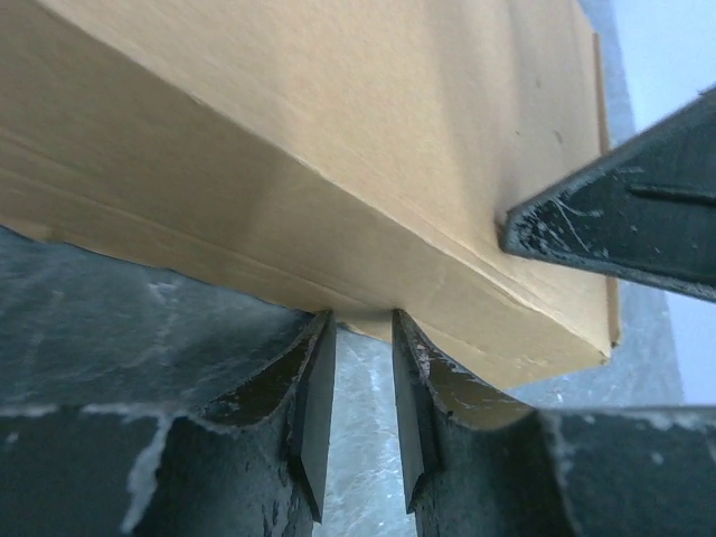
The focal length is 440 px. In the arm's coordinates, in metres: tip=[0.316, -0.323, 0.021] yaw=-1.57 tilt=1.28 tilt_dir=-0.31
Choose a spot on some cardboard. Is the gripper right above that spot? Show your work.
Cardboard: at (311, 156)
Where the gripper would land: (357, 324)
Offset right in the image ≈ -0.058 m
Offset up in the image ≈ 0.022 m
Image right, in the arm's axes = (cos(yaw), sin(yaw)) = (cos(-1.57), sin(-1.57)) = (0.001, -1.000)
Image up, in the arm's axes = (-sin(yaw), cos(yaw)) = (1.000, 0.001)
Move = offset right × image right + offset up × image up = -0.058 × (0.001, -1.000) + 0.022 × (1.000, 0.001) = (0.022, 0.058) m
Target = tip + move = (0.316, -0.323) + (0.022, 0.058) = (0.338, -0.265) m
Length of the move = √(0.022² + 0.058²) = 0.062 m
Lined up (within 0.02 m)? 0.062 ≥ 0.02, so no
